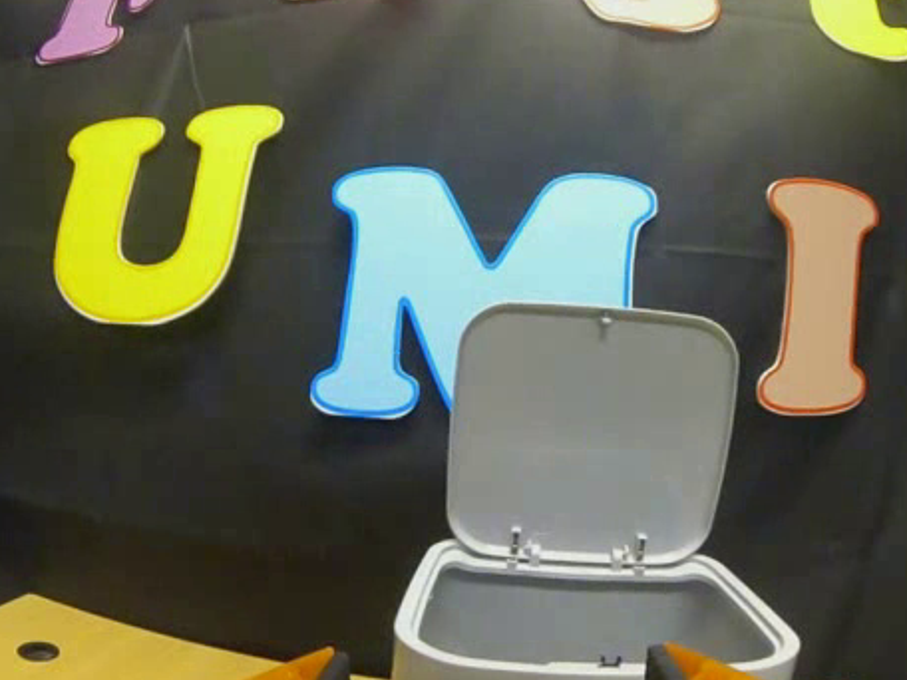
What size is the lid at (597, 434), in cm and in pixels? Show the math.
Actual size ≈ 18.8 cm
Endpoints: (452, 426), (726, 442)
Apparent size = sqrt((726 - 452)^2 + (442 - 426)^2) = 274 px
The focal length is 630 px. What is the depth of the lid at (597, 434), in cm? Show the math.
Distance from the camera = focal length * actual size / apparent size = 630 * 18.8 / 274 = 43.2 cm
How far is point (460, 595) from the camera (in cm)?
41.6
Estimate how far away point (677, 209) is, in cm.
61.7
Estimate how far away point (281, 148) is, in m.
0.626
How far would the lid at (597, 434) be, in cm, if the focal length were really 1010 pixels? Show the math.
Distance from the camera = focal length * actual size / apparent size = 1010 * 18.8 / 274 = 69.3 cm
